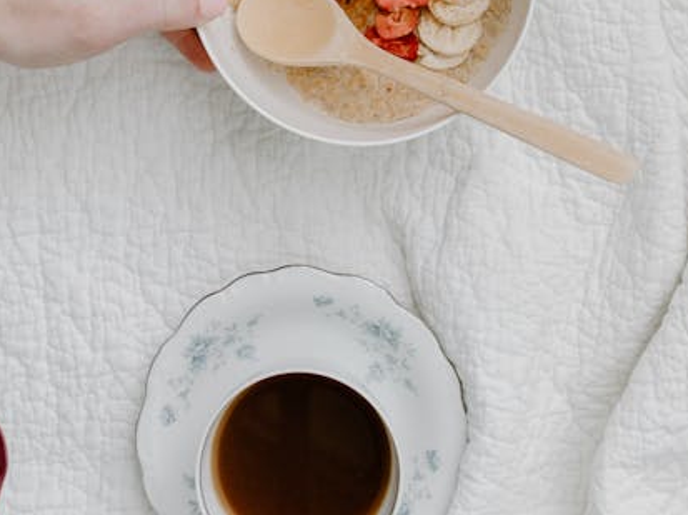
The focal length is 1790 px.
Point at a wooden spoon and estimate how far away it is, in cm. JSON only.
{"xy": [337, 40], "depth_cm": 75.3}
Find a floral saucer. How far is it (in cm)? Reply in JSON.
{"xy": [307, 345], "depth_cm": 80.2}
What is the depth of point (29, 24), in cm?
75.3
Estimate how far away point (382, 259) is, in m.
0.824
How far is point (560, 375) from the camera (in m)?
0.820
